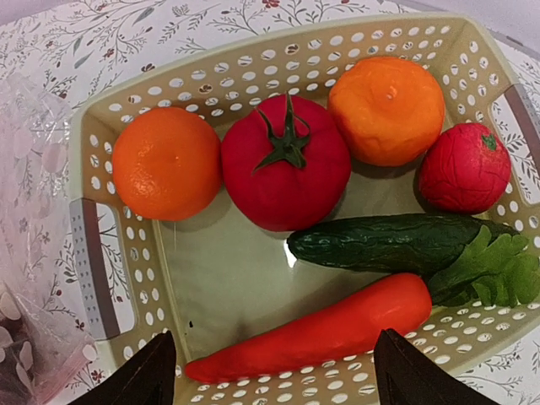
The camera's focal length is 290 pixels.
How wide does the hand have to open to take the tomato seen at (285, 164)? Report lengths in cm. Reply in plain English.
Just about 7.2 cm.

What is the direct line distance between the carrot seen at (321, 331) and the cucumber seen at (380, 243)? Report lengths in cm. Reply in plain English.
Roughly 6.4 cm.

depth of the cucumber seen at (380, 243)
Report lengths in cm. Reply in plain English.
The depth is 16.4 cm.

Let me know the depth of the tomato seen at (285, 164). Report lengths in cm. Reply in plain English.
15.0 cm or so.

Checking: how far is the orange fruits seen at (165, 163) from the basket seen at (253, 51)? Report lengths in cm. Reply in plain English.
Somewhere around 8.3 cm.

